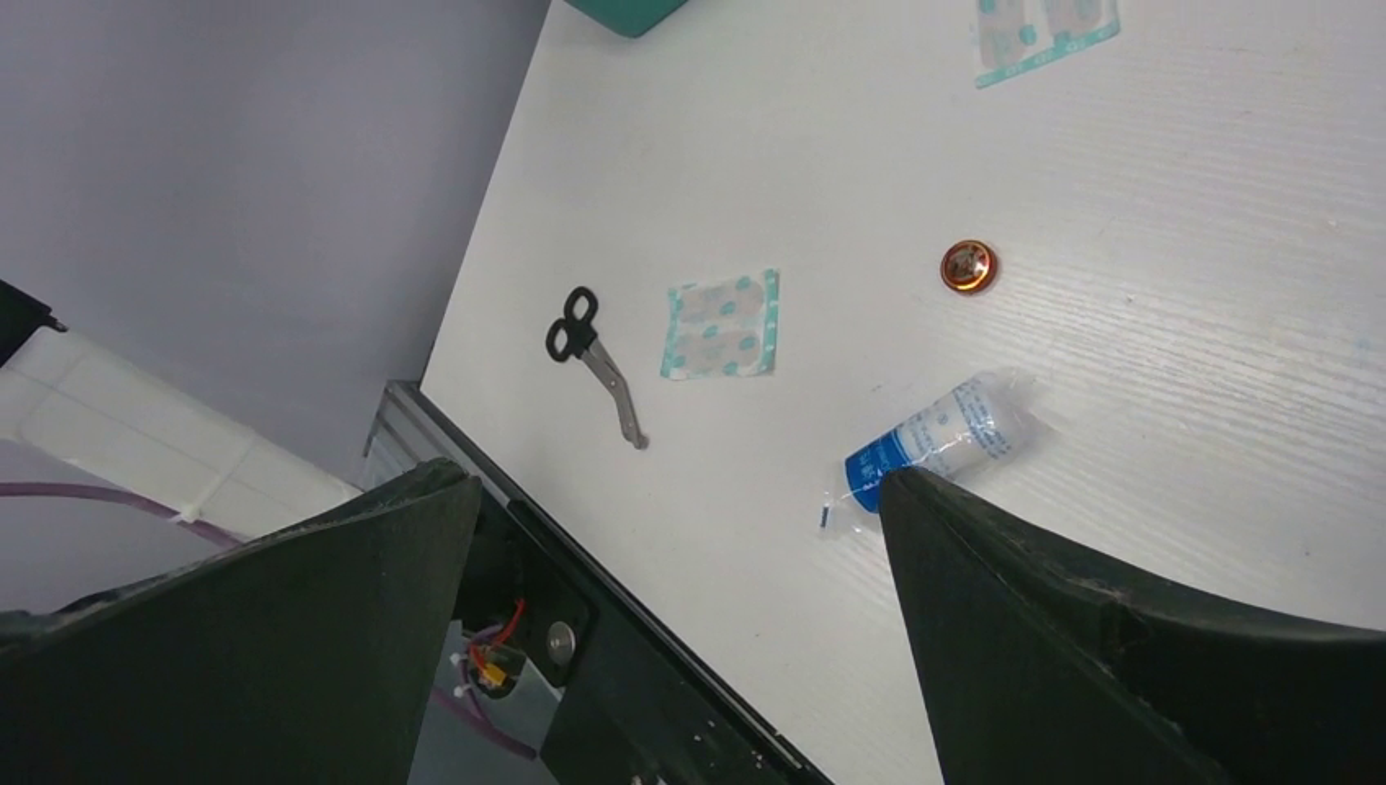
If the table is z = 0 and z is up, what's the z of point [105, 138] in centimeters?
approximately 27.2 centimeters
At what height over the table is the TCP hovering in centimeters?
approximately 23.2 centimeters
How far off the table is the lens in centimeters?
approximately 34.4 centimeters
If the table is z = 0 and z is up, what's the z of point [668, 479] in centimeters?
approximately 0.0 centimeters
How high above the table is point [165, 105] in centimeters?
approximately 24.3 centimeters
